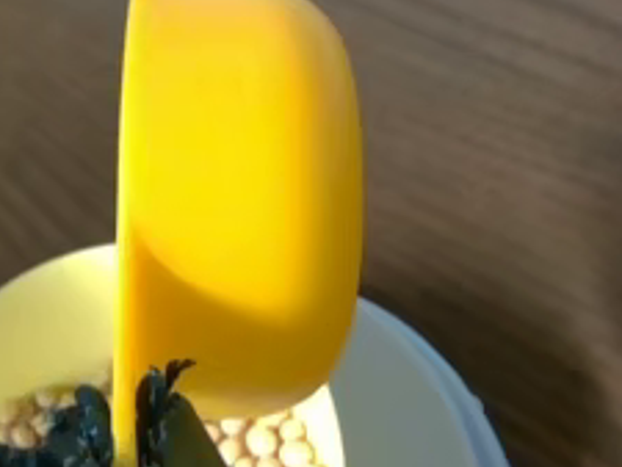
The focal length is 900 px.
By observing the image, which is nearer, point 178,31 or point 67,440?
point 67,440

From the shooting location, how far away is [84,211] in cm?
34.4

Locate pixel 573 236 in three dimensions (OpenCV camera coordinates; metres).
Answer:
(0.072, 0.000, 0.281)

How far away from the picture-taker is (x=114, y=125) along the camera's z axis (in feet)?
1.193

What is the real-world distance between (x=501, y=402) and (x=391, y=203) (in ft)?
0.240

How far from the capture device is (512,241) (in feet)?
0.938

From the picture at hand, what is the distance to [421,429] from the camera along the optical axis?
224mm

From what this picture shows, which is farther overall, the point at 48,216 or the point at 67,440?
the point at 48,216

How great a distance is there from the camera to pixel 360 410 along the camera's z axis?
0.229 metres

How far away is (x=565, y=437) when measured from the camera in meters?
0.254

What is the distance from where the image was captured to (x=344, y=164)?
110mm

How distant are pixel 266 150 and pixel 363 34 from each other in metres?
0.251

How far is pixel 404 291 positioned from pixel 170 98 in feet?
0.633

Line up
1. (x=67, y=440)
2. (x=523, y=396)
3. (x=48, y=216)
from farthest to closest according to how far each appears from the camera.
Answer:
1. (x=48, y=216)
2. (x=523, y=396)
3. (x=67, y=440)

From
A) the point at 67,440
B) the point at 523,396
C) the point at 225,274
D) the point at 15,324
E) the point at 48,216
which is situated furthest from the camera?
the point at 48,216

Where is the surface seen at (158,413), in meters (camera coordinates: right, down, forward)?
(-0.015, 0.017, 0.087)

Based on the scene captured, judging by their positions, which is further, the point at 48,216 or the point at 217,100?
the point at 48,216

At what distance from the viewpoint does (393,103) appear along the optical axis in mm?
326

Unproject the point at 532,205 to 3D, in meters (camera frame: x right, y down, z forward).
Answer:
(0.063, -0.009, 0.290)

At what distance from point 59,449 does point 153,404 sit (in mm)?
11

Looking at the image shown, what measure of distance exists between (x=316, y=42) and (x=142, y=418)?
0.175 ft

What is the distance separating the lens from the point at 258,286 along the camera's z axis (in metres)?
0.105

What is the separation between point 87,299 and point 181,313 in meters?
0.132
